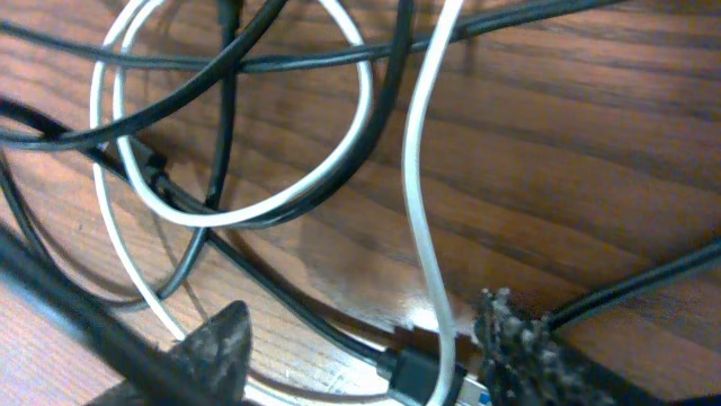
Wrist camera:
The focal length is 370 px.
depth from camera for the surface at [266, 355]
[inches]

5.0 inches, roughly.

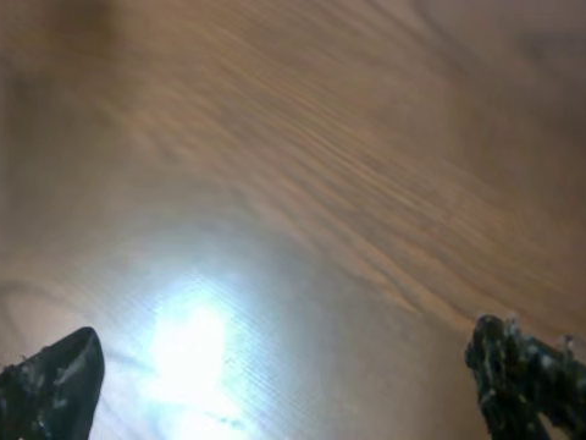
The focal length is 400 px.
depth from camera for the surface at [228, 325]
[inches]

15.0 inches, roughly.

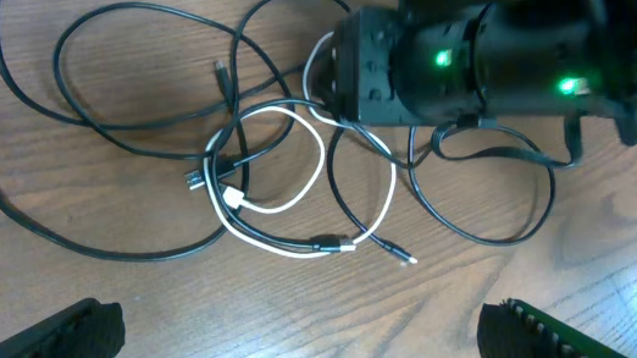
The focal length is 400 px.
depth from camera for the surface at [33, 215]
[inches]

10.8 inches, roughly.

